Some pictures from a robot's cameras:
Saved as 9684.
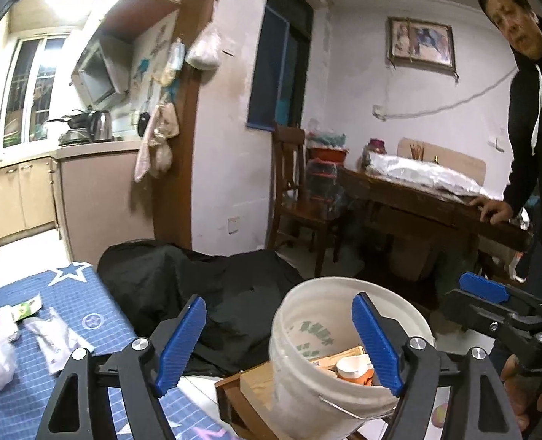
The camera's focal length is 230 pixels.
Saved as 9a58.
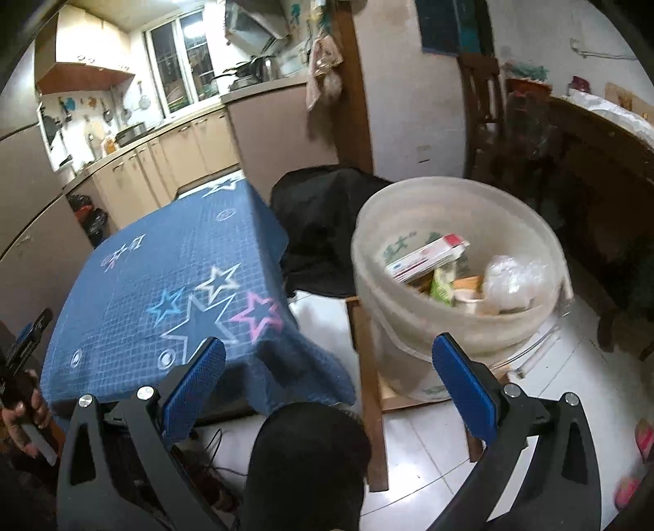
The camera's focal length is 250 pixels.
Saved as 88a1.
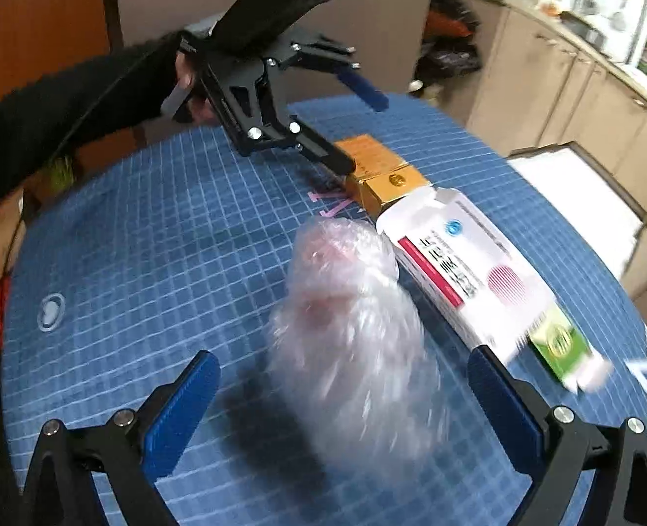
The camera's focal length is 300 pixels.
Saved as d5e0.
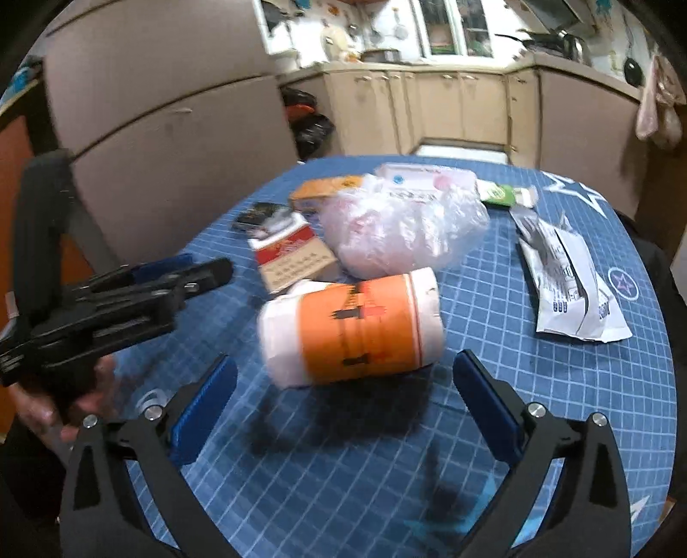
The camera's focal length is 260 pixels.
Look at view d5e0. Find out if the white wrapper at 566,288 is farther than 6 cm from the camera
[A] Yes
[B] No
A

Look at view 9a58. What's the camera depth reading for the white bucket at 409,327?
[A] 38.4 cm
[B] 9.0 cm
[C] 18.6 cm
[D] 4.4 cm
C

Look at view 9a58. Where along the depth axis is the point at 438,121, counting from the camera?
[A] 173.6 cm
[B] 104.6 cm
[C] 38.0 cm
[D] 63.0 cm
B

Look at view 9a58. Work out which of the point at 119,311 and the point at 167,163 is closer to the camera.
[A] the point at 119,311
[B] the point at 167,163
A

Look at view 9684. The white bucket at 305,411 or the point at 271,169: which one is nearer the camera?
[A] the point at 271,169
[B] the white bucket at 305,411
B

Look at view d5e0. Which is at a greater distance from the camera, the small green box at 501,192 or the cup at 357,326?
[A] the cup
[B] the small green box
B

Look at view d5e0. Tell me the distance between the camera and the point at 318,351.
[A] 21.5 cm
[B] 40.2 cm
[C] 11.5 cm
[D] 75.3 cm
C

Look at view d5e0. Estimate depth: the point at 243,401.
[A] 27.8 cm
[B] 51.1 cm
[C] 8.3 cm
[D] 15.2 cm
D

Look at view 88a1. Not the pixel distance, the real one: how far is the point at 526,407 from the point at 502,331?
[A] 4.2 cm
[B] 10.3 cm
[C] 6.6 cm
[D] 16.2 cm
B

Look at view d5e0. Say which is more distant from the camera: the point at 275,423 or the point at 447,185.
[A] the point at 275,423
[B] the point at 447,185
B

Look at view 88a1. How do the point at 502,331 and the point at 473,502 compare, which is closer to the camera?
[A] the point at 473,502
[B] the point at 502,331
A

